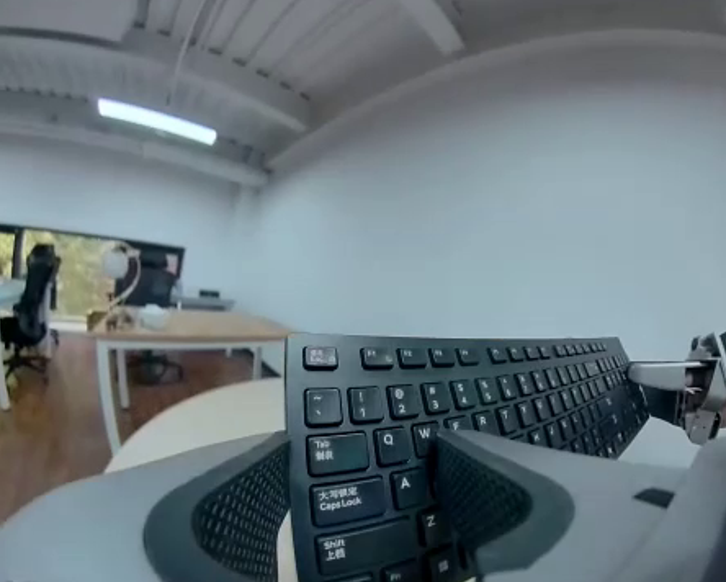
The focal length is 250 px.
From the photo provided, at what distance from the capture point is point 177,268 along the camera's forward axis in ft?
12.17

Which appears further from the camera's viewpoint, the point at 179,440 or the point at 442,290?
the point at 442,290

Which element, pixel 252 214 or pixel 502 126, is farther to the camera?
pixel 252 214

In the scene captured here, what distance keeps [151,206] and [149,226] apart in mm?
316

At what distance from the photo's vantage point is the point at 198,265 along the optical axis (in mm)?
3931

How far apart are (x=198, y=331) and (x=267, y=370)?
1.90 metres

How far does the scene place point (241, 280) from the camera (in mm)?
3873

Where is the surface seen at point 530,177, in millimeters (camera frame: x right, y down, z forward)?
(856, -603, 1077)

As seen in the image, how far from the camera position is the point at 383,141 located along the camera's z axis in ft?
6.11

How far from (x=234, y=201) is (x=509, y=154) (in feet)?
14.57

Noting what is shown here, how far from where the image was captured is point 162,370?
2.20 metres

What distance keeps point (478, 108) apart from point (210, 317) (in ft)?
7.72

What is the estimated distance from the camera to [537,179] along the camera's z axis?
105.3 cm

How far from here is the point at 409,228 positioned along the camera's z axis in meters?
1.61

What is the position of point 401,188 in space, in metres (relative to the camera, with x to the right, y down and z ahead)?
(0.268, -0.730, 1.689)

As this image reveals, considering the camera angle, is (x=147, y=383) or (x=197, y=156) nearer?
(x=147, y=383)

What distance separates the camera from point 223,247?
417.7 cm

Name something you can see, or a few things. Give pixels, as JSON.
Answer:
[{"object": "keyboard", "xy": [389, 458]}]
